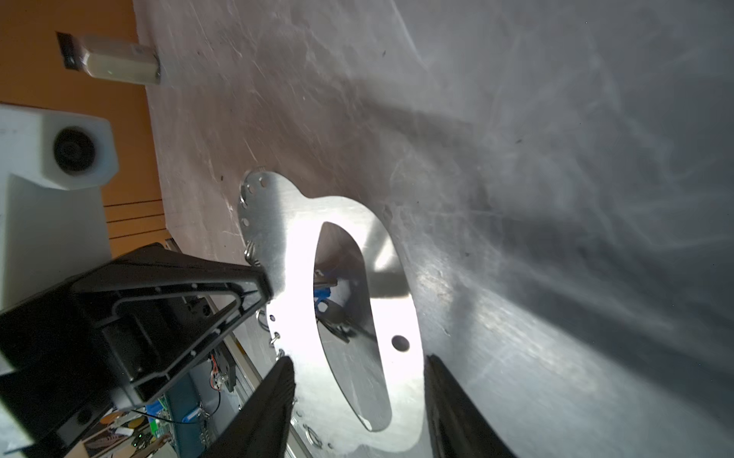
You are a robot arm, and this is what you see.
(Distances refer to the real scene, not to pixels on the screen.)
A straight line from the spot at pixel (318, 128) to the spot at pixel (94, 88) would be 59 cm long.
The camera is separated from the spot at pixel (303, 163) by 19 cm.
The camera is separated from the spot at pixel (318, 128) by 17 cm.
